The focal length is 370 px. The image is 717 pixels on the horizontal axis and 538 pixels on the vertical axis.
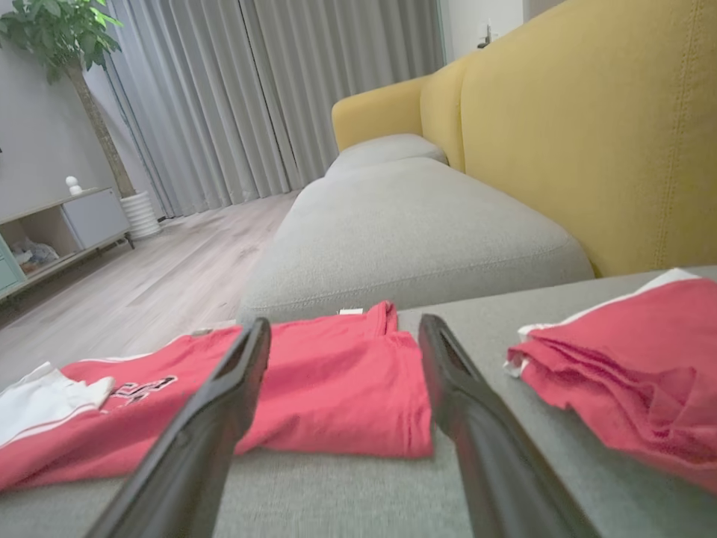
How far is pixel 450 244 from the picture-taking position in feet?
1.875

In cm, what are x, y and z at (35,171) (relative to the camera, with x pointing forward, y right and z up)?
(245.3, -226.1, 69.0)

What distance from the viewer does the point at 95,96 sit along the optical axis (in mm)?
3217

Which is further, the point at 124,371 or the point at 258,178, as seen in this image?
the point at 258,178

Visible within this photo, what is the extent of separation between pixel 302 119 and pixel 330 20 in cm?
80.1

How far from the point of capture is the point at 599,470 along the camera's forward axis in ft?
0.575

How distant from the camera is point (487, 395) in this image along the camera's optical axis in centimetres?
7.8

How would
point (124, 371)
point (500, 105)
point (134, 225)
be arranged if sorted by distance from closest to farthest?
point (124, 371) < point (500, 105) < point (134, 225)

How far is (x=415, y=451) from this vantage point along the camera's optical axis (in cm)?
19.7

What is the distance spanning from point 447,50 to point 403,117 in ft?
3.151

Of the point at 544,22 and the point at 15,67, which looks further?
the point at 15,67

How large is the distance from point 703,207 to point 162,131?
4.067 meters

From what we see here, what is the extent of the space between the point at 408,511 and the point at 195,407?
0.145 m

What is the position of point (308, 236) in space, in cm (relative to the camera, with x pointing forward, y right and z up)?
(73.0, -9.9, 6.4)

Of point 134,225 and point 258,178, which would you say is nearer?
point 134,225

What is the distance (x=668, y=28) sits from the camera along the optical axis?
0.405 meters

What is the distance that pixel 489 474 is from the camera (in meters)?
0.063

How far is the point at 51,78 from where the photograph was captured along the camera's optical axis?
2.722m

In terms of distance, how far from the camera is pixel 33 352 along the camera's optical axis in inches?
54.96

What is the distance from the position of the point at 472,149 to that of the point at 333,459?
4.268 ft

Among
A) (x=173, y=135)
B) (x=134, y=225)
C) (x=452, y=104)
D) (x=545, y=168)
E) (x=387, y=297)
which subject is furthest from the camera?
(x=173, y=135)

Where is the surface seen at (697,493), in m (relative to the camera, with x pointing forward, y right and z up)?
(0.157, 0.152, -0.100)

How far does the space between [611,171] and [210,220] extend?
3.152m
